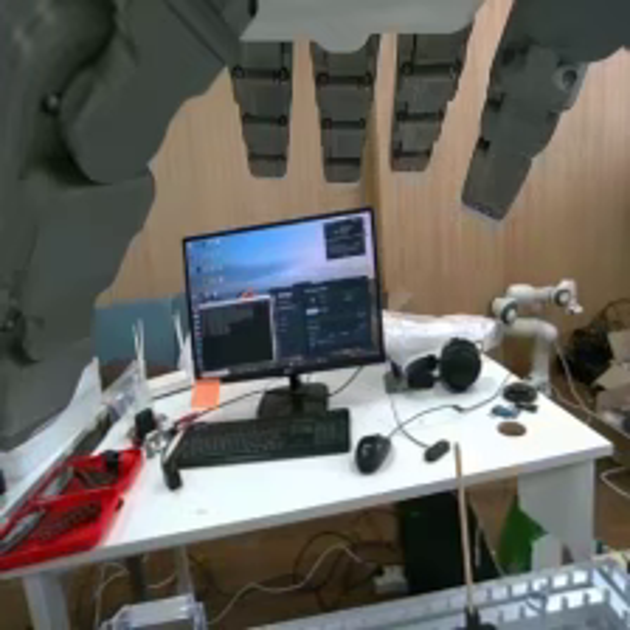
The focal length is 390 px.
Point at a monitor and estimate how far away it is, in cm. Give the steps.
Position in the image: (291, 299)
Endpoints: (192, 318), (376, 299)
Size in pixels = √((376 - 192)² + (318 - 299)²) = 185 px
True size ≈ 52.1 cm
Depth = focal length · true size / size in pixels = 390 · 52.1 / 185 = 109.8 cm
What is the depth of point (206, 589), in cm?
174.6
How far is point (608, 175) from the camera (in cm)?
274.1
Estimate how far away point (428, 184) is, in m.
2.563
